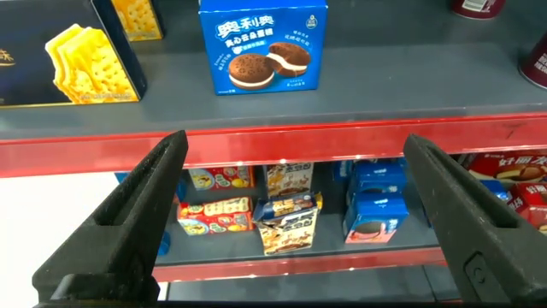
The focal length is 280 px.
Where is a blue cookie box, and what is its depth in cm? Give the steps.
Position in the image: (262, 44)
Edges: (206, 47), (322, 47)
Size in pixels = 322 − 206 = 116 px
True size ≈ 10.1 cm
Depth = focal length × true size ÷ size in pixels = 280 × 10.1 ÷ 116 = 24.4 cm
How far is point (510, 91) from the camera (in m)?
0.280
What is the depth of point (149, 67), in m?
0.314
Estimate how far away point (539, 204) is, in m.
0.520
